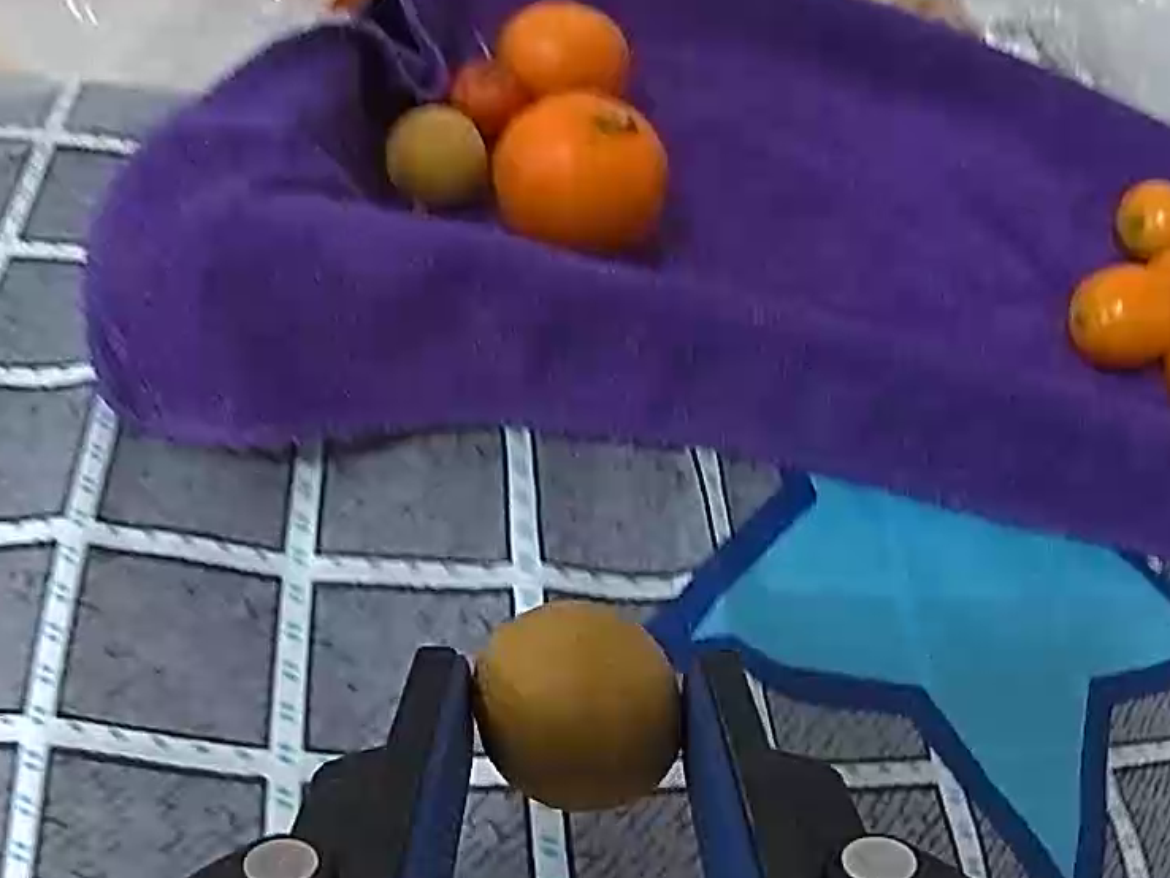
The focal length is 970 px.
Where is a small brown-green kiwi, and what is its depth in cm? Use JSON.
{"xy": [579, 706], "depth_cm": 10.9}
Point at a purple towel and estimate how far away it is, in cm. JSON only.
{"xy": [829, 219], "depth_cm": 27.8}
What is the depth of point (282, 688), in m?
0.15
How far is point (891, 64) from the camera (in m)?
0.34
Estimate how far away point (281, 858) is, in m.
0.07
